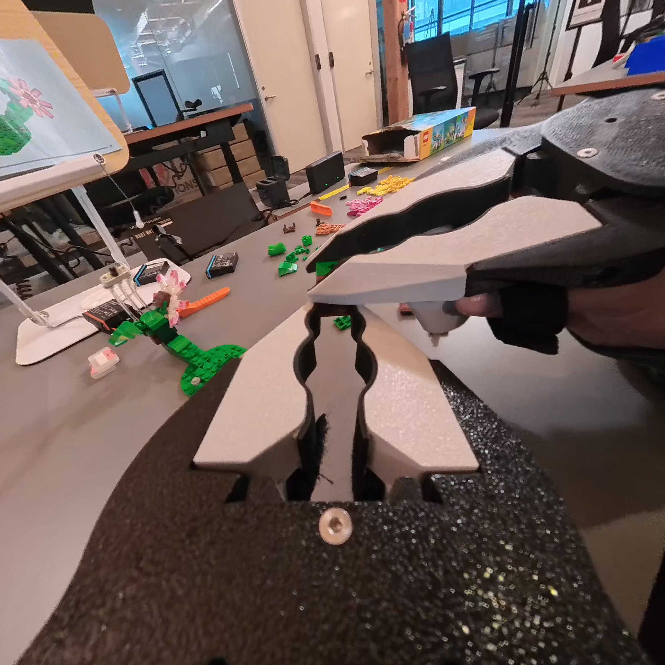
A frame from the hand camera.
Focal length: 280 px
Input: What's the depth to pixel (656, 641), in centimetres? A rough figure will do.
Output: The depth is 11 cm.
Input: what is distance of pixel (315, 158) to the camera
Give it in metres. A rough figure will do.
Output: 4.34 m from the camera.
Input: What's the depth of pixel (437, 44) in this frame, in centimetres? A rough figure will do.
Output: The camera is 223 cm from pixel (437, 44).
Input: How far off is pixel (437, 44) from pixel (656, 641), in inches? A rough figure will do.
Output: The distance is about 130 in.
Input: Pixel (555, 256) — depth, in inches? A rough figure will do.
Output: The camera is 3 in from pixel (555, 256).
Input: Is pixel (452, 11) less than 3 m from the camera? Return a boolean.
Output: False
